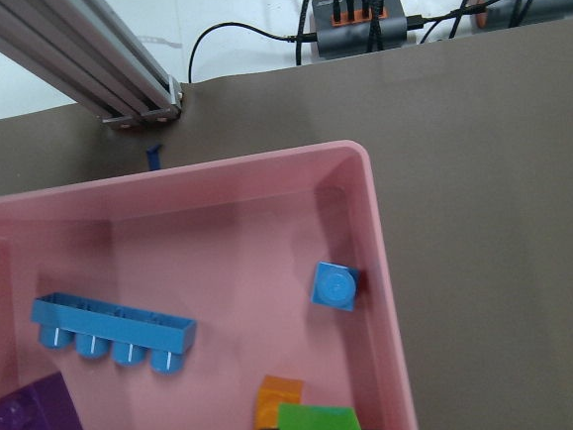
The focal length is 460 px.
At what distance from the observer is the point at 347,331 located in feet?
1.222

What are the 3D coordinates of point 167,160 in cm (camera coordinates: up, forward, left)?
(4.9, 40.3, 10.5)

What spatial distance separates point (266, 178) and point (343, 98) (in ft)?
0.375

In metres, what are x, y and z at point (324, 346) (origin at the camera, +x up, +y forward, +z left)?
(-0.106, 0.373, -0.030)

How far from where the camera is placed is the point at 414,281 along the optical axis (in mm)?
373

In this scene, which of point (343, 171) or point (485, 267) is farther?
point (485, 267)

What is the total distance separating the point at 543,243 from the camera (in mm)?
368

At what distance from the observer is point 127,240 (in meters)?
0.399

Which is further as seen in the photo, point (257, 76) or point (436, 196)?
point (257, 76)

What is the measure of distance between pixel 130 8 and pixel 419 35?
1.117 ft

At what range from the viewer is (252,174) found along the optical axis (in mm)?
324

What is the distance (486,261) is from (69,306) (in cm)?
33.5

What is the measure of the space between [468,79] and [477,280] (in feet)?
0.554

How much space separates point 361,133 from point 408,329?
167 millimetres

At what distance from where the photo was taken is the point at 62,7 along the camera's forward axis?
233mm

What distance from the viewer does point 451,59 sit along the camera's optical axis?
391 mm

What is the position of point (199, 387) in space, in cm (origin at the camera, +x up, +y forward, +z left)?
(-14.2, 37.8, 7.2)

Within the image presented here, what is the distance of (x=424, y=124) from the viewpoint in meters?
0.387

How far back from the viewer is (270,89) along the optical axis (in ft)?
1.321

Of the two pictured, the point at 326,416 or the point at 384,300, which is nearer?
the point at 326,416

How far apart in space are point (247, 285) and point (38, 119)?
249 mm

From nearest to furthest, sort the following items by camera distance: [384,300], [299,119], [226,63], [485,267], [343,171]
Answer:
[384,300] < [343,171] < [485,267] < [299,119] < [226,63]

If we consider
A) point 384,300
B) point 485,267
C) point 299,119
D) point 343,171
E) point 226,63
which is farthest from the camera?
point 226,63
